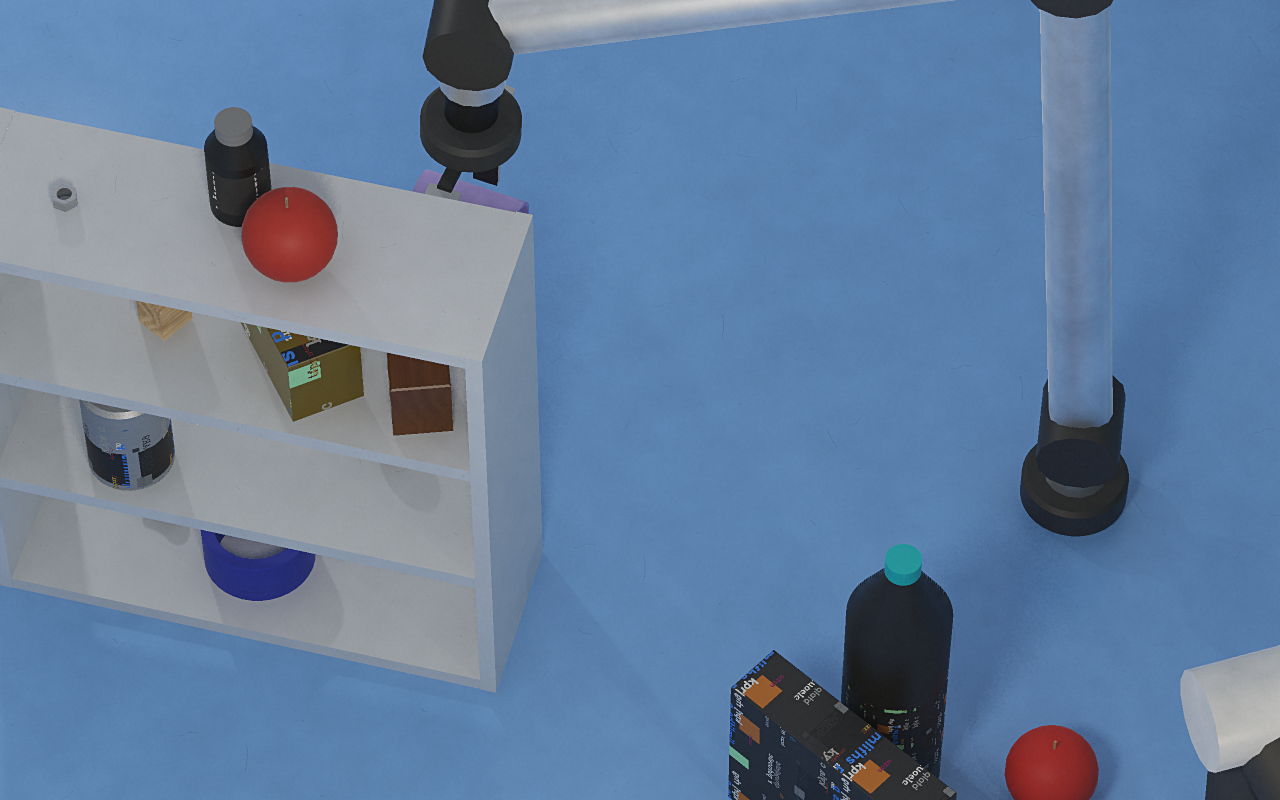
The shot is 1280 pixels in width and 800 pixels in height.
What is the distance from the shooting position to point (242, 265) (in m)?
4.031

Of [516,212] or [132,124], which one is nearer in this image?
[516,212]

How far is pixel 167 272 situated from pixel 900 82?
98.8 centimetres

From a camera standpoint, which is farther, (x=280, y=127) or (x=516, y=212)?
(x=280, y=127)

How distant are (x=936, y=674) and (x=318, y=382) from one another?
22.09 inches

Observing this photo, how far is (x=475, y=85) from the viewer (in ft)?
13.351

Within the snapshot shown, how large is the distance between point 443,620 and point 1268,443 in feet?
2.500

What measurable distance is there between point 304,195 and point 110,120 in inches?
31.19

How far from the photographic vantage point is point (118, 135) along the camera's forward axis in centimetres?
411.2

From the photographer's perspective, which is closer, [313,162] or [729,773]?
[729,773]

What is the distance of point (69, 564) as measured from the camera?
441.8 cm

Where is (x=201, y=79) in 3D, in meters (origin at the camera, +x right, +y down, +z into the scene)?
(-0.416, -0.304, 4.769)

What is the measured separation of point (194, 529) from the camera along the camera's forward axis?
14.567ft

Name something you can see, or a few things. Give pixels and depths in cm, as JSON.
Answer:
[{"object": "nut", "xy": [64, 192], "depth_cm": 407.1}]

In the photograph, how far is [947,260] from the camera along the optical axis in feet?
15.216

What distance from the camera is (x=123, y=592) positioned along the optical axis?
14.435 ft

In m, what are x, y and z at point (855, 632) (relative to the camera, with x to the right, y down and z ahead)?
(0.176, 0.190, 4.107)

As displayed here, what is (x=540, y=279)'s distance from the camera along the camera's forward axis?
182.09 inches
